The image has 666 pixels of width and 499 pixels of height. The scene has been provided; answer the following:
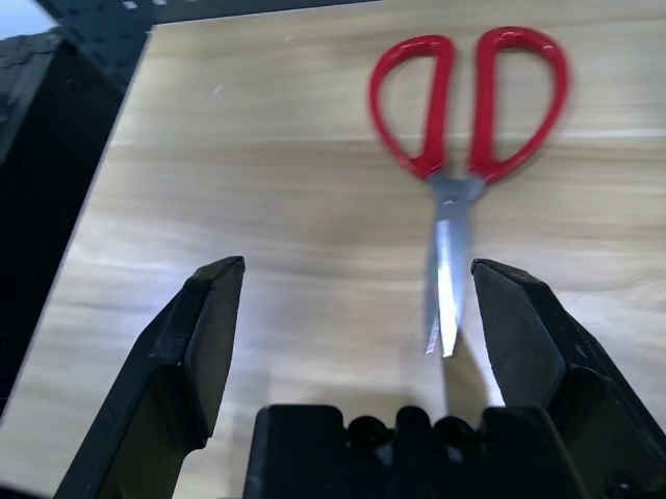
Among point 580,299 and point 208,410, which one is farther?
point 580,299

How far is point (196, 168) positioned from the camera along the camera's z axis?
0.230 meters

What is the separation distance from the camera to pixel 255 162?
0.724ft

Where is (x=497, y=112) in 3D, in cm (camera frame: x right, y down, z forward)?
(7.9, -6.5, 19.4)

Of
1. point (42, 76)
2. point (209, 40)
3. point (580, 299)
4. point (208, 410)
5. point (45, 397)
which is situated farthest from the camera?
point (42, 76)

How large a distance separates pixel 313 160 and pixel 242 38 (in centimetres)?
10.7

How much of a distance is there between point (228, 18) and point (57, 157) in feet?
1.113

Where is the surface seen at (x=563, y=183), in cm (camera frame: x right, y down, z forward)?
(9.9, -2.8, 17.4)

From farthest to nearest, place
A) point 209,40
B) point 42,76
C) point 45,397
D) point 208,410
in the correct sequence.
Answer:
1. point 42,76
2. point 209,40
3. point 45,397
4. point 208,410

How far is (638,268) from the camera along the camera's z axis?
0.155 metres

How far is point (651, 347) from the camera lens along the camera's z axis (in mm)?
145

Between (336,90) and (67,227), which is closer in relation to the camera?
(336,90)

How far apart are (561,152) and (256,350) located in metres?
0.160

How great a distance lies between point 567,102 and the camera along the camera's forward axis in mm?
187

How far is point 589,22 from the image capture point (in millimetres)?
198

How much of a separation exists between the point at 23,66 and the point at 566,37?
1.878 ft

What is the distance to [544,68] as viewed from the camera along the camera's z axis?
0.642 ft

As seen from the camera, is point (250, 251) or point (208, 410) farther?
point (250, 251)

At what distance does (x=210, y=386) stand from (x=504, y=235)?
5.23 inches

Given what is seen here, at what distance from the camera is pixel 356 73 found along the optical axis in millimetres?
224

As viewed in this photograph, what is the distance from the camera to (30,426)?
0.197 m

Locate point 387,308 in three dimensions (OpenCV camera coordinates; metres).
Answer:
(0.024, 0.025, 0.175)
